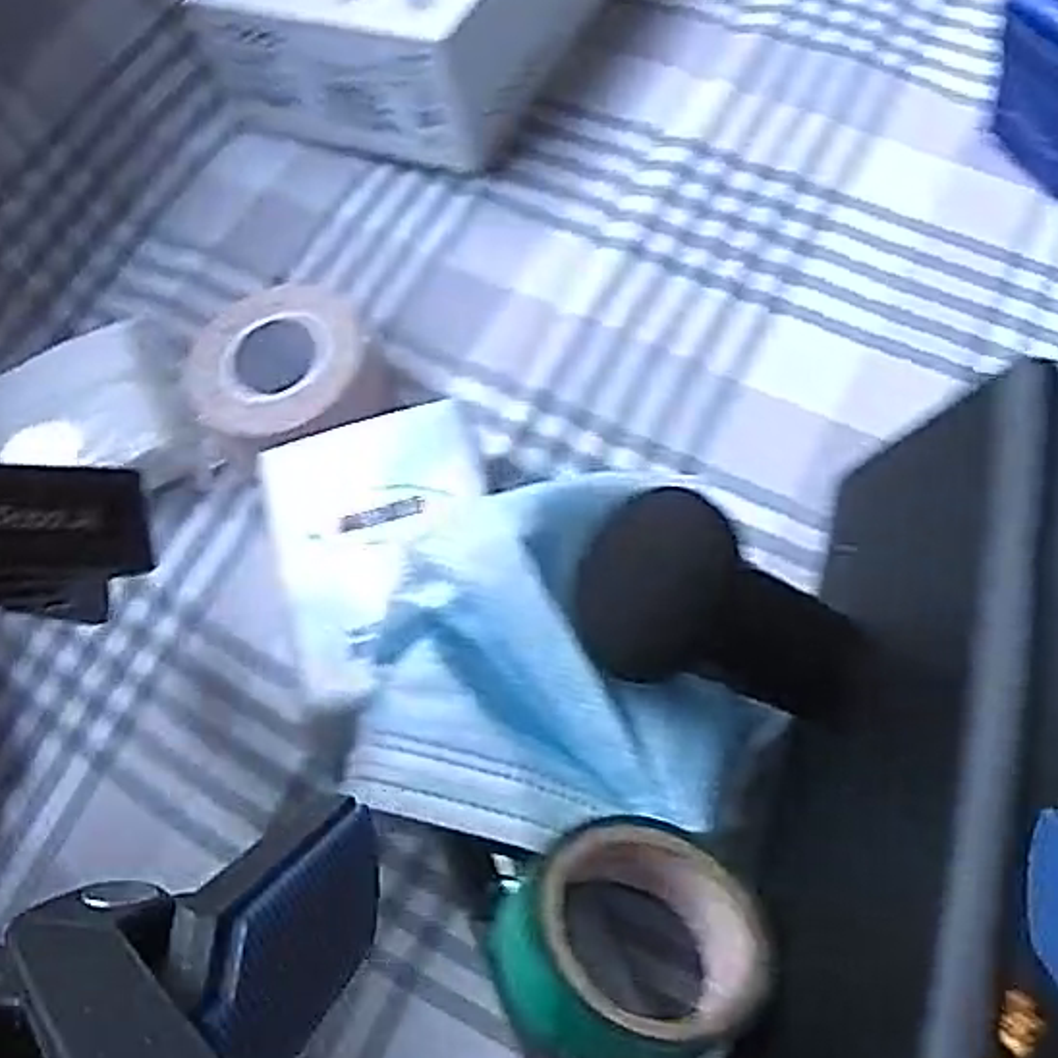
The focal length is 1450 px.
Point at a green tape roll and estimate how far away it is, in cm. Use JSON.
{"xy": [560, 1012], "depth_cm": 23.5}
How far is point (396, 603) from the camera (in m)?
0.28
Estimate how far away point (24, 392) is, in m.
0.35
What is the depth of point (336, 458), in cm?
32.3
